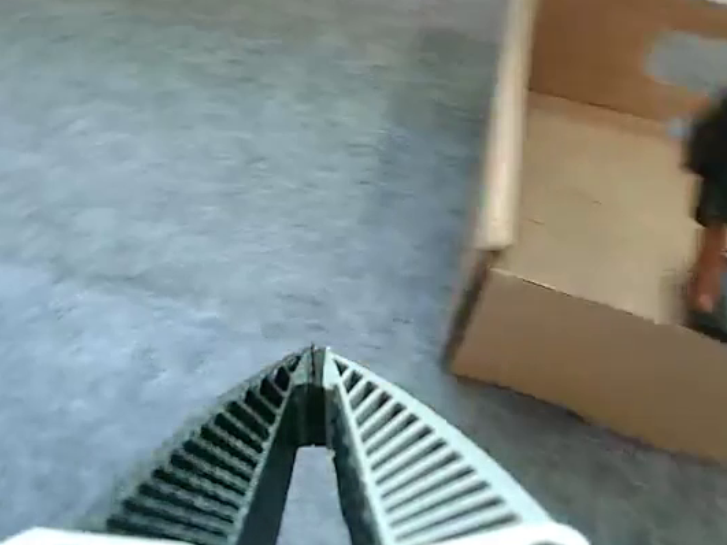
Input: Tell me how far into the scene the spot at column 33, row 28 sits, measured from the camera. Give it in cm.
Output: 27.7
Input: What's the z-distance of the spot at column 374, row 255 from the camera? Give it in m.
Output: 0.237
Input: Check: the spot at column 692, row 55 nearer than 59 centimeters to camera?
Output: Yes
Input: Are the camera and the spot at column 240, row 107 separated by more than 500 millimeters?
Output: No
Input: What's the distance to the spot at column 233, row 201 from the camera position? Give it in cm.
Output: 24.0
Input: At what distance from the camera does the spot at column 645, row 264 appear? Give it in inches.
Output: 9.7
